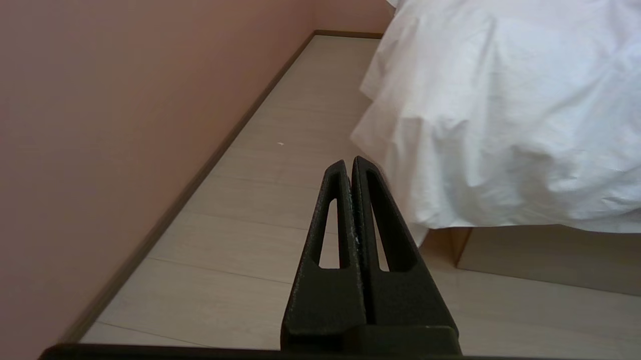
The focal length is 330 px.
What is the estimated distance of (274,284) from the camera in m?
0.88

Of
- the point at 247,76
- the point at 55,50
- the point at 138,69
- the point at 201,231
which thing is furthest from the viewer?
the point at 247,76

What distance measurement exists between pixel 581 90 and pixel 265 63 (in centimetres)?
147.3

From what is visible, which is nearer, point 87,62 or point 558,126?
point 558,126

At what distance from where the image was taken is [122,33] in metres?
0.78

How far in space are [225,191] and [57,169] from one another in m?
0.55

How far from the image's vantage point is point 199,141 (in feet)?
3.84

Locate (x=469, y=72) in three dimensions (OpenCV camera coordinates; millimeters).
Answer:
(235, -177, 518)

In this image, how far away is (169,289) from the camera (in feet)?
2.87

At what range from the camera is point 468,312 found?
815 millimetres

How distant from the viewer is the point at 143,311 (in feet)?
2.69

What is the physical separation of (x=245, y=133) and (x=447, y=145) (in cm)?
112.6

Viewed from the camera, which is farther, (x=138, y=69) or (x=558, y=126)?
(x=138, y=69)

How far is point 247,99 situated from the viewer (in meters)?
1.53

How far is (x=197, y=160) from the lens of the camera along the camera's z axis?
118.1 centimetres

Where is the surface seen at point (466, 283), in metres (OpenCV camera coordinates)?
(0.390, 0.268, 0.879)

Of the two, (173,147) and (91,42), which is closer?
(91,42)

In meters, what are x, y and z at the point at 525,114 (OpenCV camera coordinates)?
(0.314, -0.107, 0.502)

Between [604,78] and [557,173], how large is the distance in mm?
155

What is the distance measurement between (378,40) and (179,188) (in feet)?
6.92

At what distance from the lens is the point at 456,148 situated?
1.700ft

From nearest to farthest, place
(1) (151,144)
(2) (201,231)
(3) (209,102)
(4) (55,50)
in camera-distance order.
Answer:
(4) (55,50), (1) (151,144), (2) (201,231), (3) (209,102)

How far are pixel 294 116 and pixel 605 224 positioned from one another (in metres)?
1.27
